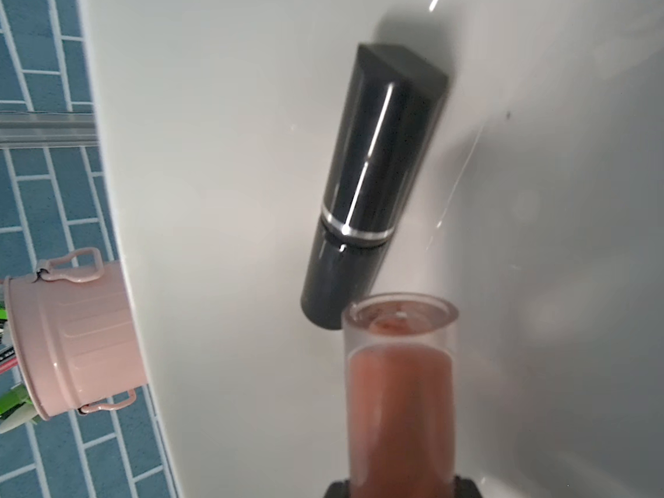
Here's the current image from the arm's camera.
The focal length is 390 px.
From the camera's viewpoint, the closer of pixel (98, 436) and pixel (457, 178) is pixel (457, 178).
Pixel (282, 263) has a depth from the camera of 11.9cm.
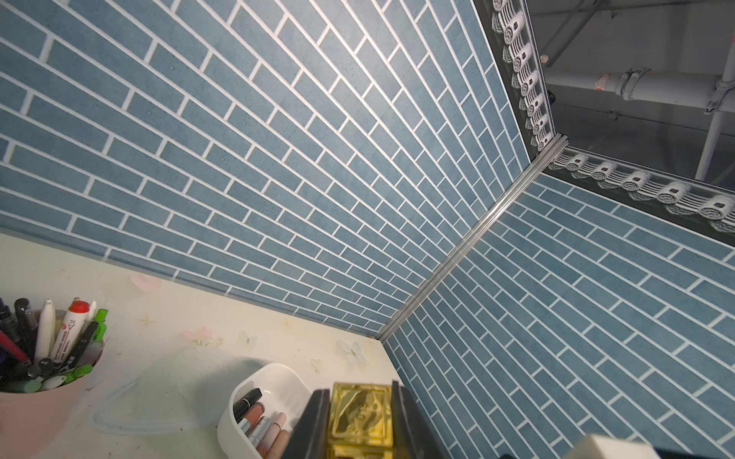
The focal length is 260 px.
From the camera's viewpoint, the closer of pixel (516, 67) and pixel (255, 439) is pixel (255, 439).
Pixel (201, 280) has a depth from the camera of 61.7cm.
